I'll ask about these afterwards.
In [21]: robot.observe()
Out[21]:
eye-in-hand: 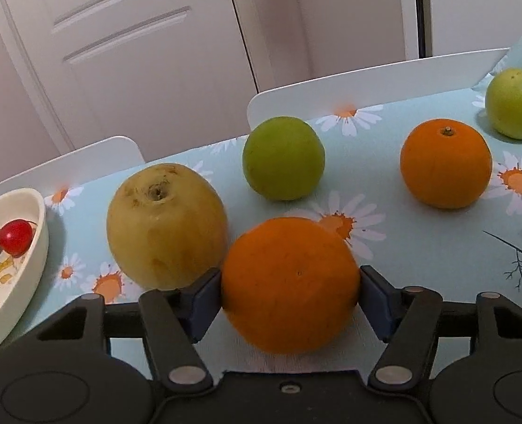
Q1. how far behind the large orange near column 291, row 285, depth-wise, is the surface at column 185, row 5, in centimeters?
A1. 81.3 cm

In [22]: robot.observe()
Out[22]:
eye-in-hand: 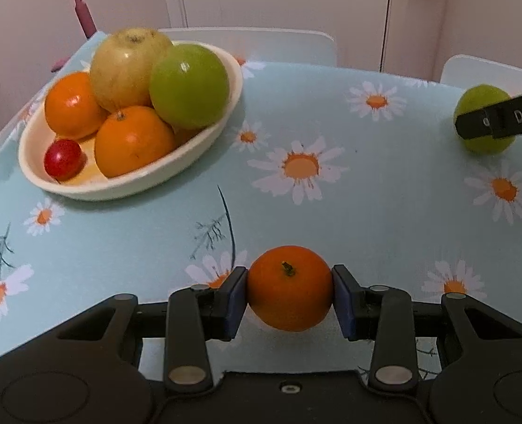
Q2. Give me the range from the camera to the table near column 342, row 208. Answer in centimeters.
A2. 21.5 cm

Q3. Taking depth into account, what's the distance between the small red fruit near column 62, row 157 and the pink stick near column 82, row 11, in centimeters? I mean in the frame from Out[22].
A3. 34.6 cm

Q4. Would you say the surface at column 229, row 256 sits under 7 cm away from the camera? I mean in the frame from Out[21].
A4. No

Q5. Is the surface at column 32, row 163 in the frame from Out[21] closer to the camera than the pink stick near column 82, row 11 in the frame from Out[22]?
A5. No

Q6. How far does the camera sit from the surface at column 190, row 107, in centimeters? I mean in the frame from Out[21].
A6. 118.1 cm

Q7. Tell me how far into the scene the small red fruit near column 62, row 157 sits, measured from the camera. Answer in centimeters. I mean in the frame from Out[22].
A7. 23.1 cm

